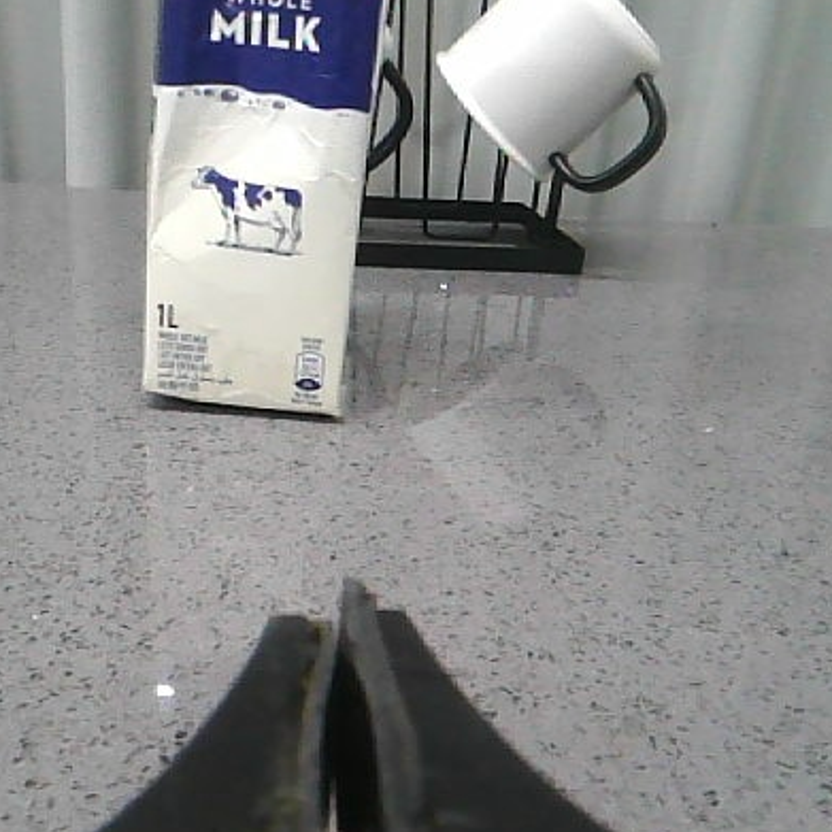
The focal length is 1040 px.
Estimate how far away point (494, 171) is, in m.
0.78
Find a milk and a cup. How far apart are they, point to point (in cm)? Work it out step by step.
Milk: at (269, 62), depth ≈ 33.6 cm
Cup: at (556, 56), depth ≈ 52.9 cm
Offset across the image ≈ 15.1 cm
Depth offset = 52.9 − 33.6 = 19.3 cm
Total distance = √(offset across the image² + depth offset²) = √(15.1² + 19.3²) = 24.5 cm
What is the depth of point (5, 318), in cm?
47.5
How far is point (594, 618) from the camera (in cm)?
27.9
